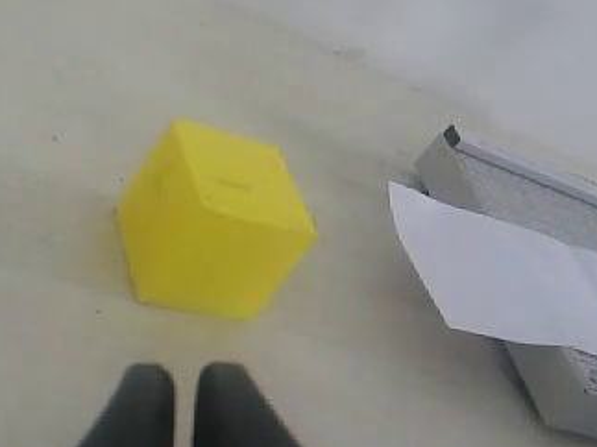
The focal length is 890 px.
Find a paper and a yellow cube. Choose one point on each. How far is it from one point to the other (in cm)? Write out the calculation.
Paper: pixel (501, 279), depth ≈ 50.0 cm
Yellow cube: pixel (213, 220), depth ≈ 36.5 cm
Gap in the image plane ≈ 16.9 cm
Depth gap = 50.0 - 36.5 = 13.5 cm
Distance = √(gap in the image plane² + depth gap²) = √(16.9² + 13.5²) = 21.6 cm
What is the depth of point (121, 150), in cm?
47.5
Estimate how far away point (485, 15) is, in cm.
72.2
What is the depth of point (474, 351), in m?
0.505
